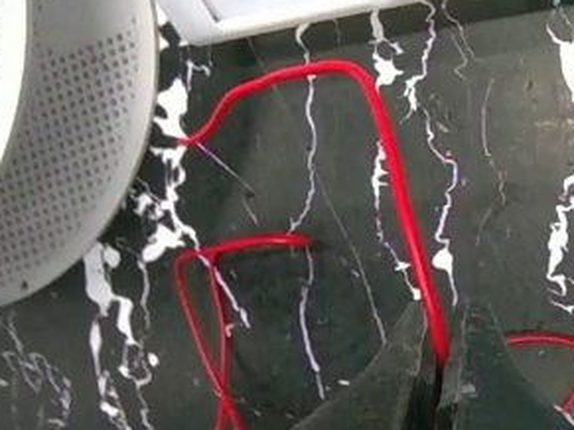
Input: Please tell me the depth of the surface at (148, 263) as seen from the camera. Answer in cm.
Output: 34.8
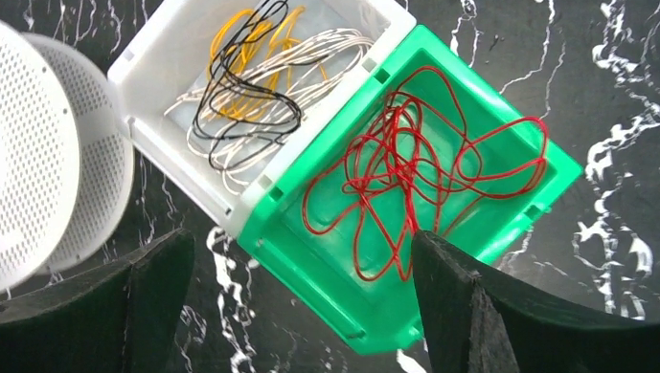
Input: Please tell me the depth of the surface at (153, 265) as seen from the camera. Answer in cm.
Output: 11.1
